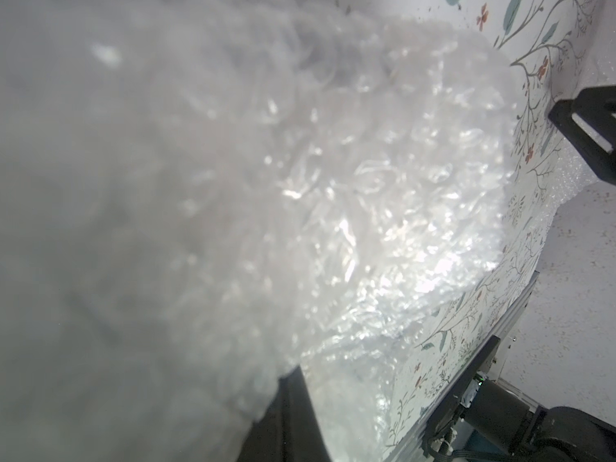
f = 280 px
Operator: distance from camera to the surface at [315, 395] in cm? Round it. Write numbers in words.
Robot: ten centimetres
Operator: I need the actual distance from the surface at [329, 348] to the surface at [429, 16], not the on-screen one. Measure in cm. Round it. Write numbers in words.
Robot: thirteen centimetres
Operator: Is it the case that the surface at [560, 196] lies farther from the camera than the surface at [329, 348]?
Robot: yes
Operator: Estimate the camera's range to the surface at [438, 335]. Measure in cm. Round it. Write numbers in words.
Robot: twenty-eight centimetres
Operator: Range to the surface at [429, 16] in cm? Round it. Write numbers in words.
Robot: eleven centimetres
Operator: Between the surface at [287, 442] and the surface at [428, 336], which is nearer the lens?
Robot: the surface at [287, 442]
